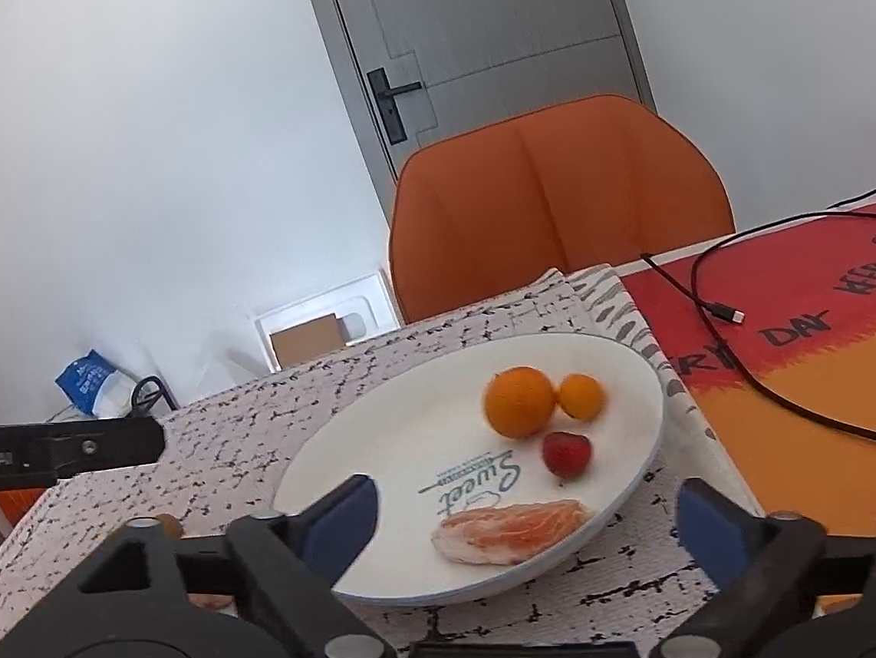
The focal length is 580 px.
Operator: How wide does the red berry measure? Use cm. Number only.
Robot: 2.4
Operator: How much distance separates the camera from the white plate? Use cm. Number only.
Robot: 34.3
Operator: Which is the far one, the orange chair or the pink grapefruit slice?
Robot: orange chair
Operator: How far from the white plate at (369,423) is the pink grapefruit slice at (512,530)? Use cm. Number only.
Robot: 15.0
